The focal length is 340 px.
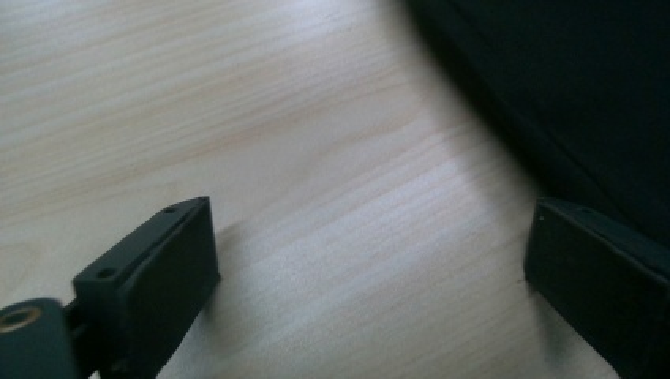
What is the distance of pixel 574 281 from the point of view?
72 mm

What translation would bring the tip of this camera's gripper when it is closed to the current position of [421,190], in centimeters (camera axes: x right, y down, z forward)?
(1.9, -0.7, 0.0)

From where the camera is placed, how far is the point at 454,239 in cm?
10.7

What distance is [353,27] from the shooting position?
0.145m

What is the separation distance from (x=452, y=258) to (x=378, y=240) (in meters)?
0.023

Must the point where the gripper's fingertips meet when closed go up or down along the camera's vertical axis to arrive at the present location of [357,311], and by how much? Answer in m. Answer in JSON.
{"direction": "down", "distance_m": 0.027}

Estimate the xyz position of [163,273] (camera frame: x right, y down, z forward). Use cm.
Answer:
(-3.3, 1.6, 6.5)

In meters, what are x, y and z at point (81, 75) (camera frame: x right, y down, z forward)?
(-0.100, -0.046, 0.135)

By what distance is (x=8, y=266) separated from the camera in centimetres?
10.4

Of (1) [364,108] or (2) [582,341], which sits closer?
(2) [582,341]

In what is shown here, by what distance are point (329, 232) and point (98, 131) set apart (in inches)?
3.62

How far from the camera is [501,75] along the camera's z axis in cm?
11.7

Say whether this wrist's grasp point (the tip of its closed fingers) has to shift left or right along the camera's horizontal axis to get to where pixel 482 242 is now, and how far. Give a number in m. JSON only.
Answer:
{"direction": "right", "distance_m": 0.036}

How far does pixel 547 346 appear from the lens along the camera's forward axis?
8.7cm

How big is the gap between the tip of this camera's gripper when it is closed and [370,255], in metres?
0.015

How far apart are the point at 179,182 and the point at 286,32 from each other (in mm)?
77

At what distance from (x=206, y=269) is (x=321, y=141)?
0.058 meters

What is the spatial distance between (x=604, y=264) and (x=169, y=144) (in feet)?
0.417

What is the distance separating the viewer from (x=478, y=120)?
109mm

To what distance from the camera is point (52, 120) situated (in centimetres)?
12.5

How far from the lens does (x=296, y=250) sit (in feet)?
0.345

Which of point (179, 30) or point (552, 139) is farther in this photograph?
point (179, 30)

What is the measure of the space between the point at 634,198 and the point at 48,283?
6.61 inches

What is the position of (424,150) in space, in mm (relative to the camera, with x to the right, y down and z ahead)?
(31, -14, 120)
